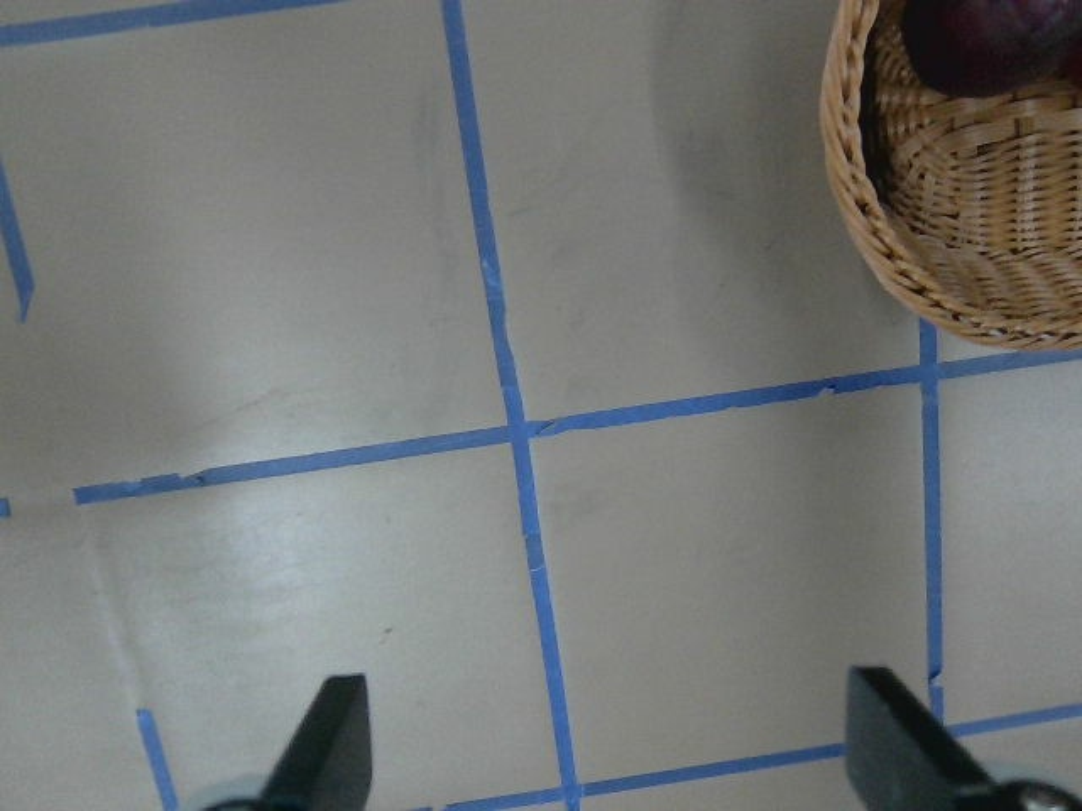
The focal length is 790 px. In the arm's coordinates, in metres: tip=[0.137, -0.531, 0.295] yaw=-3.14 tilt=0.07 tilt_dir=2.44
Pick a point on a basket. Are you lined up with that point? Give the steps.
Basket: at (956, 190)
Going straight down, the gripper lands at: (539, 426)
Offset right in the picture ≈ 0.223 m
Offset up in the picture ≈ 0.127 m
Picture right, in the arm's axes = (cos(yaw), sin(yaw)) = (cos(-3.14), sin(-3.14)) = (-1.000, -0.002)
Picture up, in the arm's axes = (-sin(yaw), cos(yaw)) = (0.002, -1.000)
Move = offset right × picture right + offset up × picture up = 0.223 × (-1.000, -0.002) + 0.127 × (0.002, -1.000) = (-0.223, -0.127) m
Target = tip + move = (0.137, -0.531) + (-0.223, -0.127) = (-0.086, -0.658) m
Distance to move = √((-0.223)² + (-0.127)²) = 0.257 m
Lined up (within 0.02 m)? 0.257 ≥ 0.02, so no
